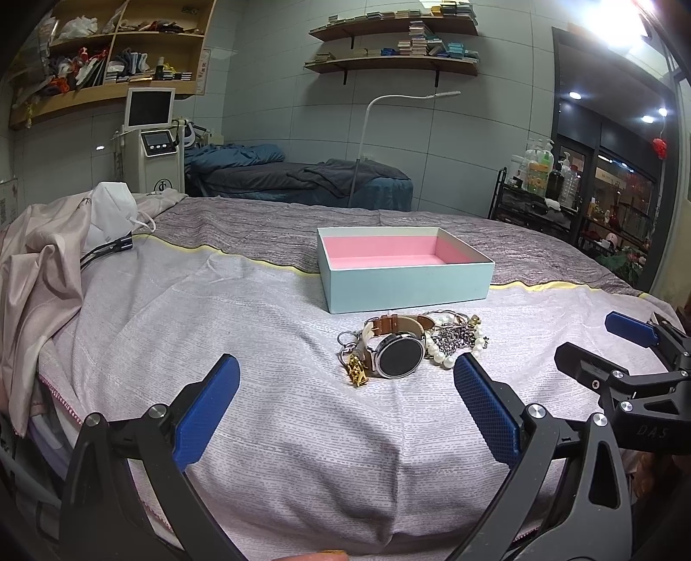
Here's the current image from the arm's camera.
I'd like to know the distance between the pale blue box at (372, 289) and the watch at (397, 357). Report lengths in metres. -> 0.088 m
